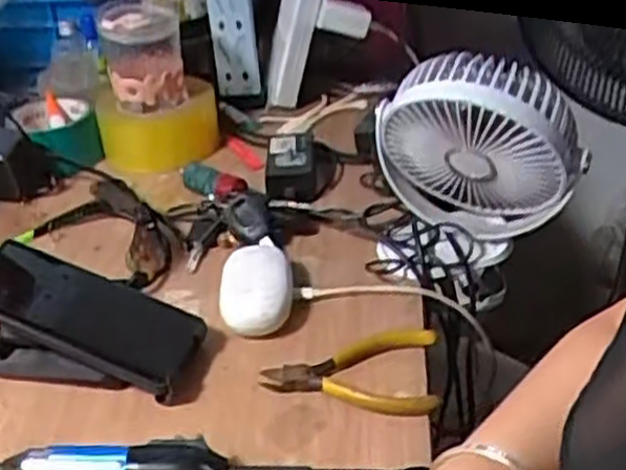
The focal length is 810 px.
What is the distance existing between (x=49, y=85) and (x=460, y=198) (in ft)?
2.170

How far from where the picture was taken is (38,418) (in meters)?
0.580

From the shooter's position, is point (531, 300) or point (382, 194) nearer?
point (382, 194)

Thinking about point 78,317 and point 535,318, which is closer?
point 78,317

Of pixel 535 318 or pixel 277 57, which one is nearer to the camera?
pixel 277 57

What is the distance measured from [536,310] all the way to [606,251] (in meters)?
0.169

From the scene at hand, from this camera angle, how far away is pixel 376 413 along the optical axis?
54.2 centimetres

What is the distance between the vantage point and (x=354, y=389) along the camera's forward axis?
0.553m

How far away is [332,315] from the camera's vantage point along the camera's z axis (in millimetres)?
644

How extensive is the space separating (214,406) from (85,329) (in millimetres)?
108

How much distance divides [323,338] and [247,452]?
0.393ft

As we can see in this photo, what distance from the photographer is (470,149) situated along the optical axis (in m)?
0.635

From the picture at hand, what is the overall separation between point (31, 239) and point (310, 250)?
289 millimetres

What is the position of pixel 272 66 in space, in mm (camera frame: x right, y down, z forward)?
(-48, -199, 962)

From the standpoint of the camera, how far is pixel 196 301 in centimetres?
70.9

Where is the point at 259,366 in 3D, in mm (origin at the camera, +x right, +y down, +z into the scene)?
(-39, 96, 595)

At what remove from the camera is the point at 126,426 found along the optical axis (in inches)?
22.02

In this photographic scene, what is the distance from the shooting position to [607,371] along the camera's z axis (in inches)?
13.92

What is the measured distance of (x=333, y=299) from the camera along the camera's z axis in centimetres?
65.9

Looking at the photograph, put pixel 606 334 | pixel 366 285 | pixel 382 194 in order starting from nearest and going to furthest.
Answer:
pixel 606 334 → pixel 366 285 → pixel 382 194

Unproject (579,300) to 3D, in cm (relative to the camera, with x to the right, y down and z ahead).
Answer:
(47.5, 11.7, 147.0)

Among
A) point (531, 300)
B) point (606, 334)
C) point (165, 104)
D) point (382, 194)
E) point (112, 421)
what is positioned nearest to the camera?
point (606, 334)

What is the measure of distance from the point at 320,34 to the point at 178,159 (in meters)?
0.314
